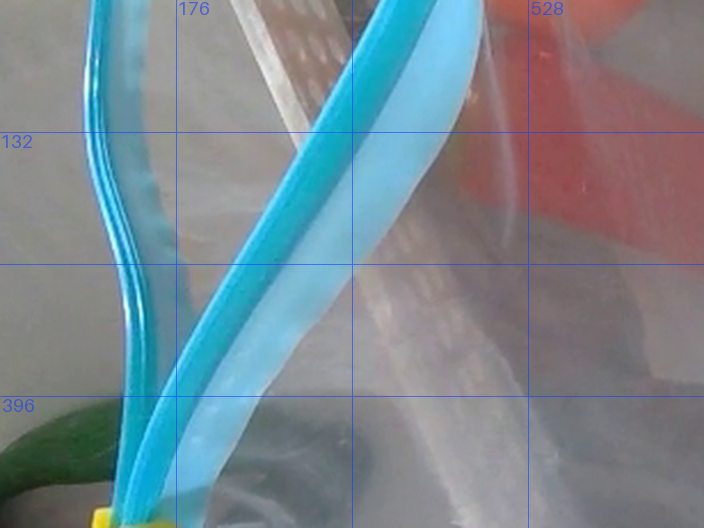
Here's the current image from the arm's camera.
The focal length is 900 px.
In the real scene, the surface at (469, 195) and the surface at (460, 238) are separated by 0.6 inches, point to point.
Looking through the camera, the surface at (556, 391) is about 11.2 inches away.
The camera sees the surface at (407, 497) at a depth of 12.1 inches.
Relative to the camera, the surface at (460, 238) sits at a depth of 11.1 inches.
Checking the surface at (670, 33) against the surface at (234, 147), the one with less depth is the surface at (670, 33).
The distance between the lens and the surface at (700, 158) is 10.0 inches.
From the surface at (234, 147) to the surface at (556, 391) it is 5.2 inches.
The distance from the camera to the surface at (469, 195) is 11.0 inches.
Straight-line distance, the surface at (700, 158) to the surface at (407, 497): 5.7 inches.
